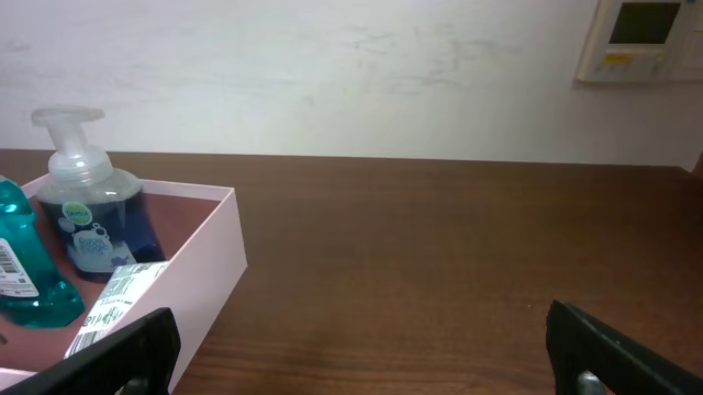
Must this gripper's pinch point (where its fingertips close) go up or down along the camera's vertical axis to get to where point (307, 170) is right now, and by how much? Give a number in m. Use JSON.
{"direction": "up", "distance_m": 0.076}

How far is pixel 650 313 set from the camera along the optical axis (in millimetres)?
324

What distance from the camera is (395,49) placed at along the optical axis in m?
0.539

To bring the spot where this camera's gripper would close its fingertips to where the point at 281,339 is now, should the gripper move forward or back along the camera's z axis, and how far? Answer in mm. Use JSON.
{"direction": "forward", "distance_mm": 198}

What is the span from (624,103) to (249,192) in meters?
0.602

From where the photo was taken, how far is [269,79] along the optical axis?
22.38 inches

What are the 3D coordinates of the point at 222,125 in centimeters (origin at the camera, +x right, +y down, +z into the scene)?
(-21.6, -12.1, 61.0)

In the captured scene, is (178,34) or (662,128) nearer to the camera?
(178,34)

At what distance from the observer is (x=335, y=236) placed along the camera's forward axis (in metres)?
0.419

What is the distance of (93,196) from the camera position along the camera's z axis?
0.299 metres

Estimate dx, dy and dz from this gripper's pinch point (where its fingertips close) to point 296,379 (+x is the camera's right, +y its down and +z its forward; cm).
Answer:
(-3.8, 10.1, 16.7)

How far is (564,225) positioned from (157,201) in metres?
0.470

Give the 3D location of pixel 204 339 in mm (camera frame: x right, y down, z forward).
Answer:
(-118, 118, 291)

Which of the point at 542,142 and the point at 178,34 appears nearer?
the point at 178,34

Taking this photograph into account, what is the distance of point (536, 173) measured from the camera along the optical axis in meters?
0.582

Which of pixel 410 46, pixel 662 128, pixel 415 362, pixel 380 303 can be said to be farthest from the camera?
pixel 662 128

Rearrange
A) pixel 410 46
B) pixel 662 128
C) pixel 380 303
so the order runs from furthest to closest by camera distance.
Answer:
pixel 662 128 → pixel 410 46 → pixel 380 303

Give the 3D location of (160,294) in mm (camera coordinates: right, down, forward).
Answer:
(-122, 64, 230)

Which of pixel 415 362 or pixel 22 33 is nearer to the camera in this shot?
pixel 415 362

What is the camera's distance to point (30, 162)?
0.582 m

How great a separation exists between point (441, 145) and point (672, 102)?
14.33 inches

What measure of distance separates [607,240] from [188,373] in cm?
46.5

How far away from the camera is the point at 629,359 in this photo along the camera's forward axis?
62mm

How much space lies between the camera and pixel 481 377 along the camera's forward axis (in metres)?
0.266

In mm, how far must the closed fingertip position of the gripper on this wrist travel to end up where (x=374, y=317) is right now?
232

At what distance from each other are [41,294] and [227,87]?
1.294ft

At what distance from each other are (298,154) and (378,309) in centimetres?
37.6
